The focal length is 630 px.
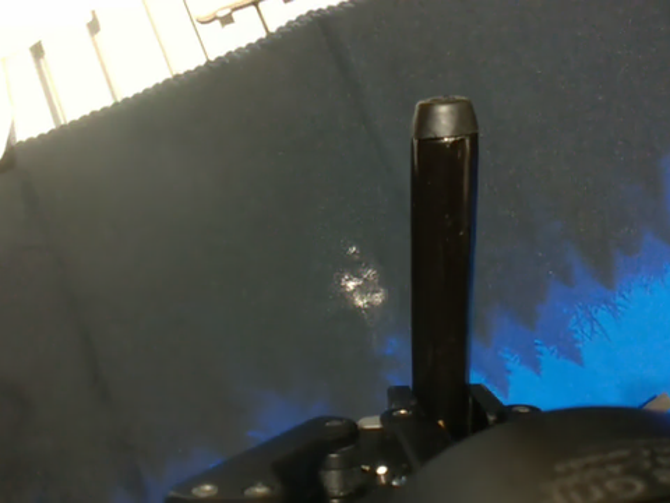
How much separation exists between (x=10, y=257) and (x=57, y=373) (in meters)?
0.09

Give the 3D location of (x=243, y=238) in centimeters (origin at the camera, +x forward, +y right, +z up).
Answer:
(41.8, -6.1, 0.9)

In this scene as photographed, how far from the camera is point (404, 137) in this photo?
41.7cm

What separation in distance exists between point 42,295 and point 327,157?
213 mm

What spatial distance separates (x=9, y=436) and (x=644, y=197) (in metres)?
0.43

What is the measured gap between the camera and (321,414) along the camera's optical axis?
397mm

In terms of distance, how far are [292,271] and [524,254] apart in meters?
0.15

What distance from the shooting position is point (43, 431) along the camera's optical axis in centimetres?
41.2

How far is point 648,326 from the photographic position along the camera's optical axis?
38.5cm

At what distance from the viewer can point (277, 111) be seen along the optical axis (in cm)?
42.9

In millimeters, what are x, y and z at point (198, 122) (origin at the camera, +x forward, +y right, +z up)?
(434, -93, 89)

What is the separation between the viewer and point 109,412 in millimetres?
409

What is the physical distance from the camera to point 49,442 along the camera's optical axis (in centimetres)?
41.1

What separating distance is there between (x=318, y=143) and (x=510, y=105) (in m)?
0.13

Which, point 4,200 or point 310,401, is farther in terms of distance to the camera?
point 4,200

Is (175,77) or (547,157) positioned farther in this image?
(175,77)

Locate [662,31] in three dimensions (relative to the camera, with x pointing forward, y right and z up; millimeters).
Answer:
(411, 212, 142)

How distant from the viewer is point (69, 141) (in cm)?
44.1

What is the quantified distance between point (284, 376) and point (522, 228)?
0.18 metres

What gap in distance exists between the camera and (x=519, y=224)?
402mm
